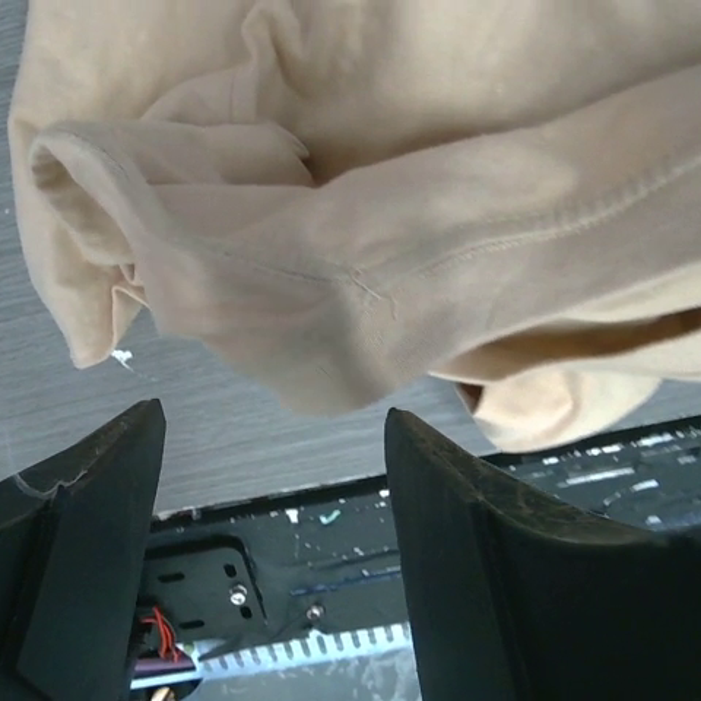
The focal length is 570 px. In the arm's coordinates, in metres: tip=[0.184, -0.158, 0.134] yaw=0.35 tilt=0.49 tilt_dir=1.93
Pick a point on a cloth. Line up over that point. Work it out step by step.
Cloth: at (362, 196)
Spot straight below the gripper: (276, 285)
Gap right in the picture ≈ 0.022 m
Gap up in the picture ≈ 0.055 m
Picture right, in the arm's axes = (cos(yaw), sin(yaw)) = (cos(0.35), sin(0.35)) = (0.939, 0.343)
Picture up, in the arm's axes = (-sin(yaw), cos(yaw)) = (-0.343, 0.939)
Move = gap right · picture right + gap up · picture up = 0.022 · (0.939, 0.343) + 0.055 · (-0.343, 0.939) = (0.002, 0.059) m
Target = tip + move = (0.184, -0.158) + (0.002, 0.059) = (0.186, -0.099) m
Length of the move = √(0.002² + 0.059²) = 0.059 m
Lined up before moving (within 0.02 m)? 0.059 ≥ 0.02, so no
